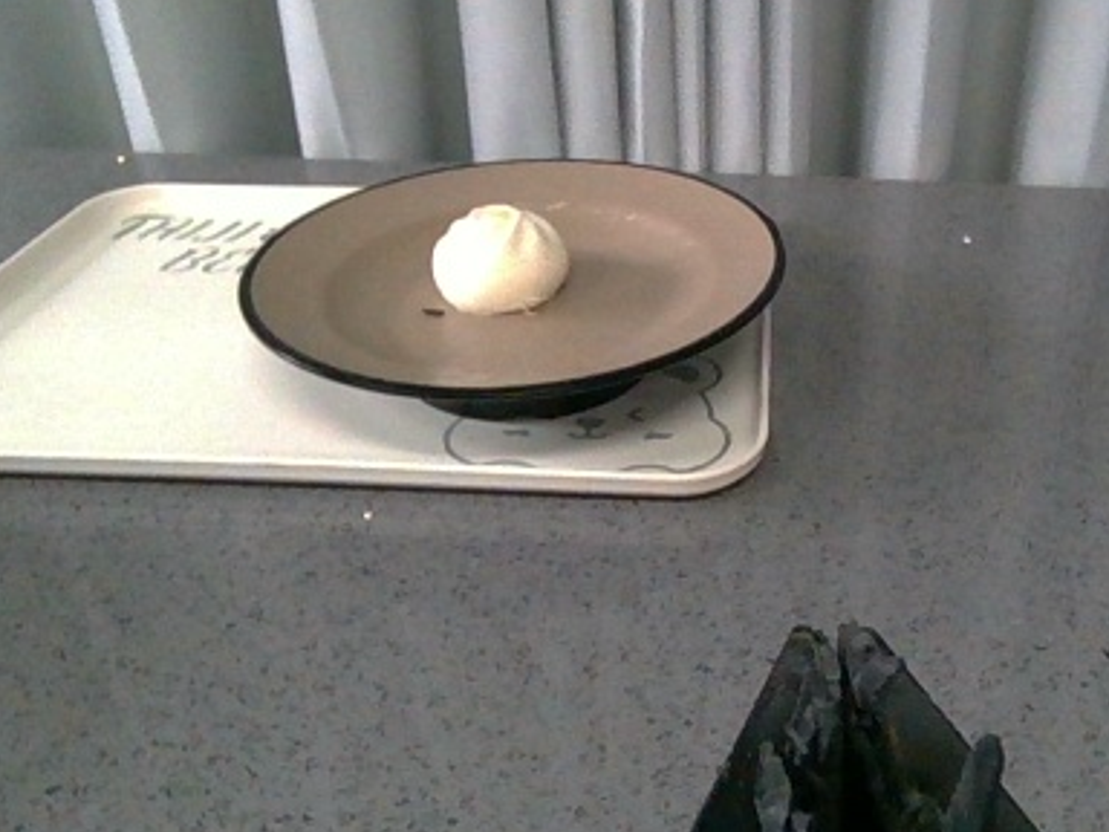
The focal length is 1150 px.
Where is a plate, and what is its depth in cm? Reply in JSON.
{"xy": [674, 261], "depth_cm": 51.7}
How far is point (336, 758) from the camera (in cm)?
31.5
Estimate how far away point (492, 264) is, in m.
0.476
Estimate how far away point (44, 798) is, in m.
0.302
